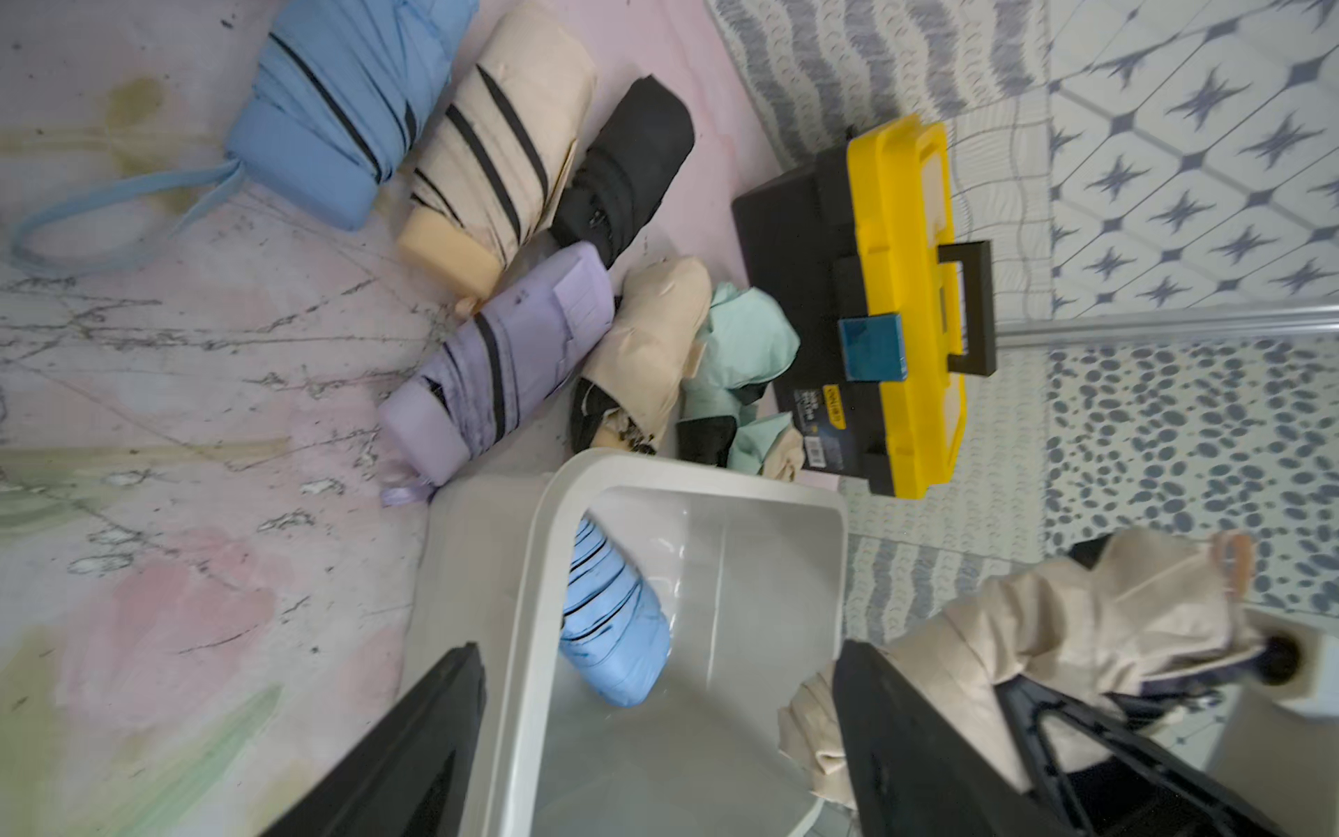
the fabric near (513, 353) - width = 2 inches
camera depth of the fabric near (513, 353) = 10 inches
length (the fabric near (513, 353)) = 6 inches
